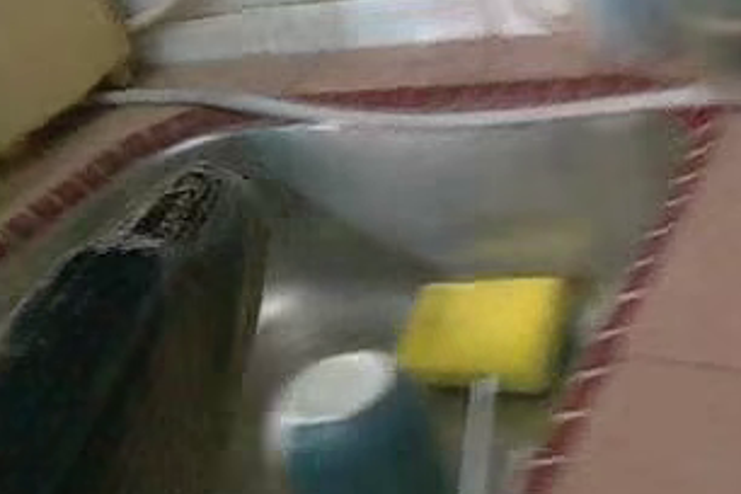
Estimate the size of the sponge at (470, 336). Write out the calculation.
Physical span ≈ 9.8 cm
Edge pixels: (403, 336), (563, 336)
Span in pixels = 563 − 403 = 160 px
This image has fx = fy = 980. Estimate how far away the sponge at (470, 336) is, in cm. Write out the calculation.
Depth = focal length × physical span ÷ span in pixels = 980 × 9.8 ÷ 160 = 60.0 cm
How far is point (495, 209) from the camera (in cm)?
56.2
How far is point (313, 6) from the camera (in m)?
0.67
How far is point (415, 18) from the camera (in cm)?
63.7
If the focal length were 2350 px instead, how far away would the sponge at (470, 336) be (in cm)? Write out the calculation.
Depth = focal length × physical span ÷ span in pixels = 2350 × 9.8 ÷ 160 = 143.9 cm
